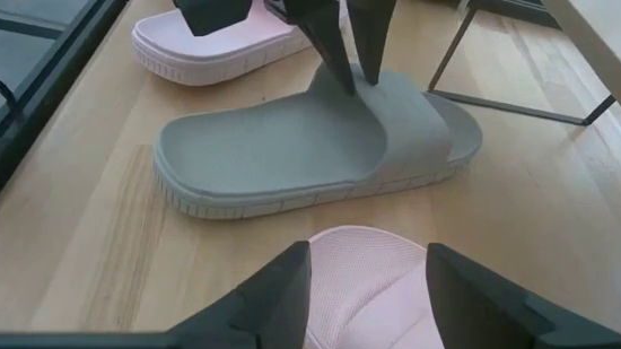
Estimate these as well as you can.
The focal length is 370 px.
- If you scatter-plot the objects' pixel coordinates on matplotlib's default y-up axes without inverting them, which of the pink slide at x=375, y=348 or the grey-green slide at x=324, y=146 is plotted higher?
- The pink slide
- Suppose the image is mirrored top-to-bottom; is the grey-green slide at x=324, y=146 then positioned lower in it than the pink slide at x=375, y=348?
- Yes
